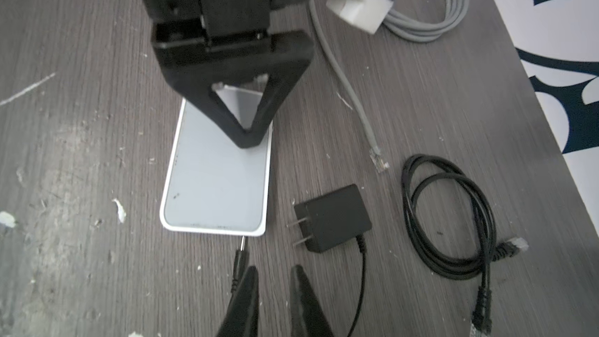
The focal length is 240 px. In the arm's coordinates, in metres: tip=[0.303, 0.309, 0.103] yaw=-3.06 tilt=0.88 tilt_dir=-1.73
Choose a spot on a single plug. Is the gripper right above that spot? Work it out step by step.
Single plug: at (240, 258)
Going straight down, the gripper lands at: (239, 261)
Error right in the image ~ 0.000 m
Error up in the image ~ 0.002 m
Image right, in the arm's axes = (cos(yaw), sin(yaw)) = (cos(-3.06), sin(-3.06)) = (-0.997, -0.082)
Image up, in the arm's axes = (-sin(yaw), cos(yaw)) = (0.082, -0.997)
Move = error right * image right + error up * image up = 0.000 * (-0.997, -0.082) + 0.002 * (0.082, -0.997) = (0.000, -0.002) m
New position = tip + move = (0.303, 0.309) + (0.000, -0.002) = (0.303, 0.307) m
Length of the move = sqrt(0.000**2 + (-0.002)**2) = 0.002 m
Lined up (within 0.02 m)? 0.002 < 0.02, so yes
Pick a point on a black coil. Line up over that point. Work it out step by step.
Black coil: at (448, 220)
Going straight down, the gripper lands at: (239, 261)
Error right in the image ~ 0.212 m
Error up in the image ~ 0.030 m
Image right, in the arm's axes = (cos(yaw), sin(yaw)) = (cos(-3.06), sin(-3.06)) = (-0.997, -0.082)
Image up, in the arm's axes = (-sin(yaw), cos(yaw)) = (0.082, -0.997)
Move = error right * image right + error up * image up = 0.212 * (-0.997, -0.082) + 0.030 * (0.082, -0.997) = (-0.209, -0.047) m
New position = tip + move = (0.303, 0.309) + (-0.209, -0.047) = (0.094, 0.262) m
Length of the move = sqrt((-0.209)**2 + (-0.047)**2) = 0.214 m
Lined up before the move (within 0.02 m)? 0.214 >= 0.02, so no
